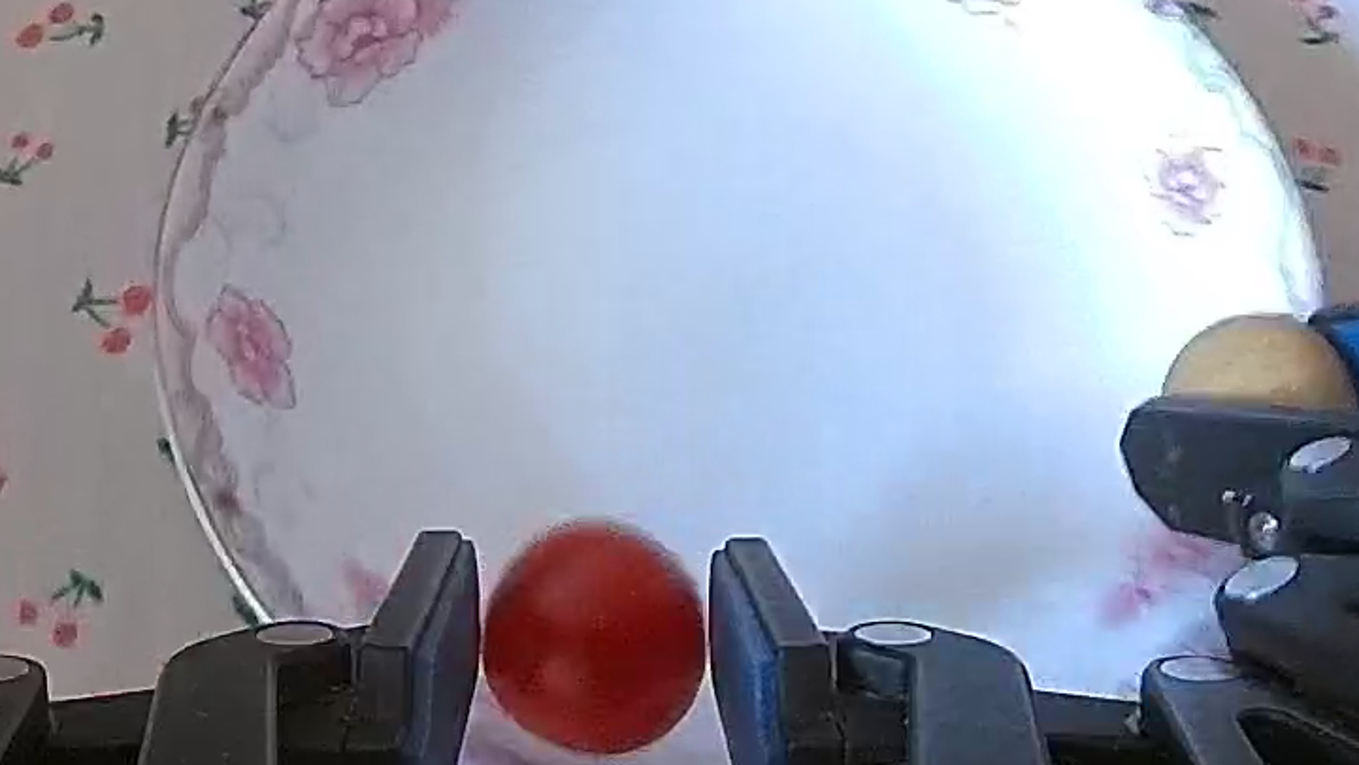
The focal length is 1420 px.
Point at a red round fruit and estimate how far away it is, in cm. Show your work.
Position in the image: (594, 666)
Edges: (594, 522), (594, 756)
Size in the image = 756 - 522 = 234 px
True size ≈ 2.5 cm
Depth = focal length · true size / size in the image = 1420 · 2.5 / 234 = 15.2 cm
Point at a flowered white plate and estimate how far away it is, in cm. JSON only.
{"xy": [741, 181], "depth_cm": 25.4}
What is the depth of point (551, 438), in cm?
22.8
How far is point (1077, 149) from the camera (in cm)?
25.0
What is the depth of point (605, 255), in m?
0.25
